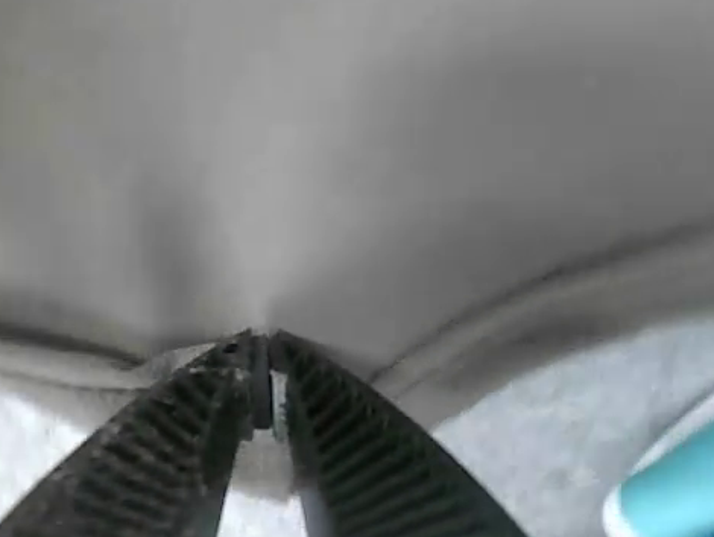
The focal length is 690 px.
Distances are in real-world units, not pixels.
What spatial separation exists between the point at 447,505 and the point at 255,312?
6.0 cm

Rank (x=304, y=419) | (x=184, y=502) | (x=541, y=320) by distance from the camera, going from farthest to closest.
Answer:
(x=541, y=320) > (x=304, y=419) > (x=184, y=502)

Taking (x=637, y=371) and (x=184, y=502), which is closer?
(x=184, y=502)

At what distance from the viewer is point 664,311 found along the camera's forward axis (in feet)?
0.426

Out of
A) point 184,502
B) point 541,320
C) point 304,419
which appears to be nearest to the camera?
point 184,502

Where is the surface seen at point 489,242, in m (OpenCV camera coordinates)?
(0.023, -0.005, 0.124)

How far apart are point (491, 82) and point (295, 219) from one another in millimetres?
40

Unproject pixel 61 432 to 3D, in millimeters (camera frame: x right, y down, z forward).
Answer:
(-80, 45, 183)

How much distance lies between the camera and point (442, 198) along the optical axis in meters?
0.119

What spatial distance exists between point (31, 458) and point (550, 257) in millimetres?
155

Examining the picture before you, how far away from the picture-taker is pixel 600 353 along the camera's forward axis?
0.141m

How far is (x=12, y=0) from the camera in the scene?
101mm

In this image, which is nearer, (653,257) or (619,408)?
(653,257)

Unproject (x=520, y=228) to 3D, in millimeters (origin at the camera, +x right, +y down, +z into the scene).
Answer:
(28, -7, 122)

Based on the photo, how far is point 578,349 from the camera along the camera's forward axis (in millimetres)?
138

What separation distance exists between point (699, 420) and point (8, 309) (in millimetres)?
143

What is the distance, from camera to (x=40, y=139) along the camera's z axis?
11.6 centimetres

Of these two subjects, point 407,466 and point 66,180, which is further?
point 66,180

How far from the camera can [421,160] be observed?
0.376ft

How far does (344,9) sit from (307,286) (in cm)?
5.3

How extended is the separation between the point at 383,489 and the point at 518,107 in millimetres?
60

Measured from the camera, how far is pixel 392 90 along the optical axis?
0.107 m

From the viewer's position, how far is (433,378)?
14.3 centimetres
